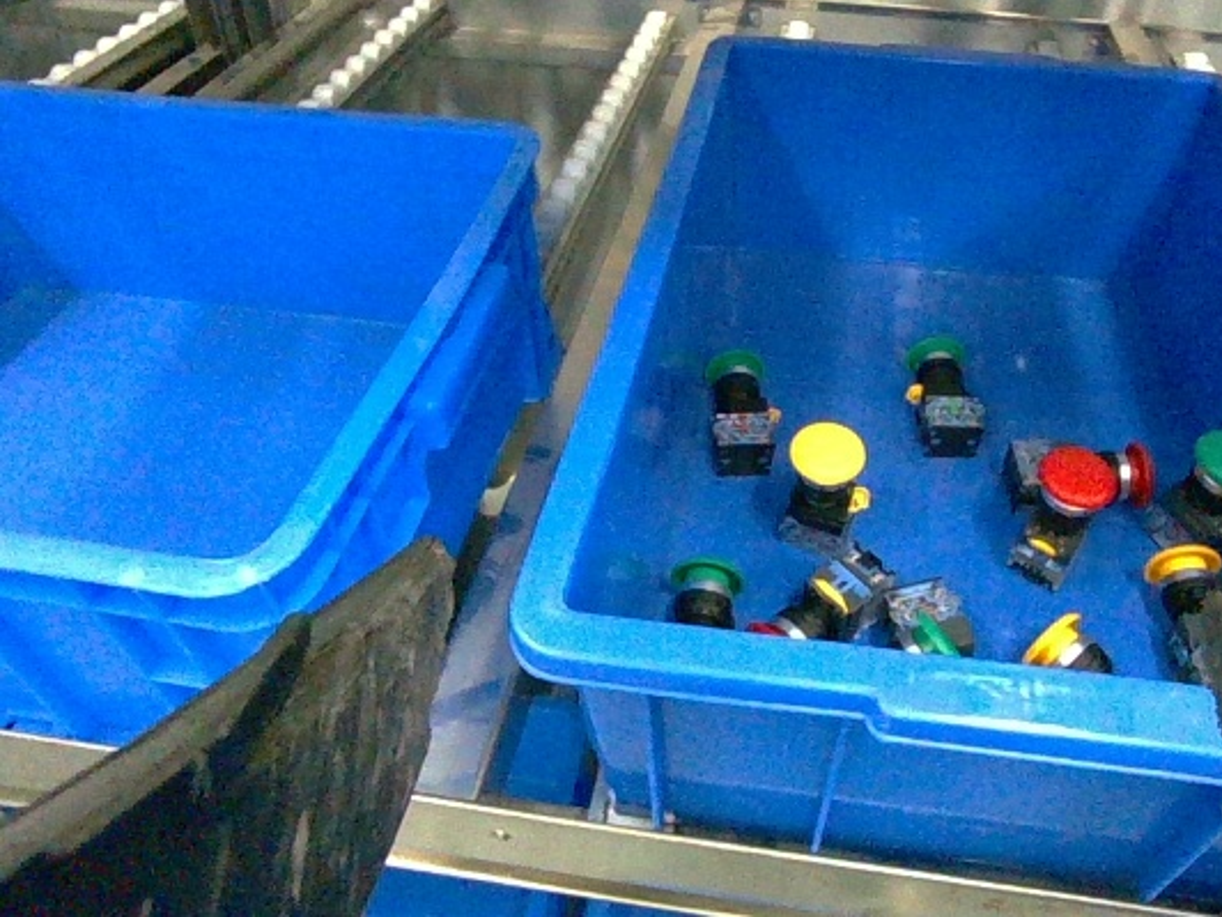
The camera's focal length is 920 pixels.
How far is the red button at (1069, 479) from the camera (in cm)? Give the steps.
Physical span ≈ 4.3 cm
Endpoints: (1039, 479), (1117, 479)
Span in the image = 1117 − 1039 = 78 px
Depth = focal length × physical span / span in the image = 920 × 4.3 / 78 = 50.7 cm
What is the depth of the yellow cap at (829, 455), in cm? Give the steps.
Physical span ≈ 4.1 cm
Endpoints: (791, 455), (864, 455)
Span in the image = 864 − 791 = 73 px
Depth = focal length × physical span / span in the image = 920 × 4.1 / 73 = 51.7 cm
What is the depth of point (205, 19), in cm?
94.2
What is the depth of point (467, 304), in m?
0.439
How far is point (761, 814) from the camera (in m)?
0.384
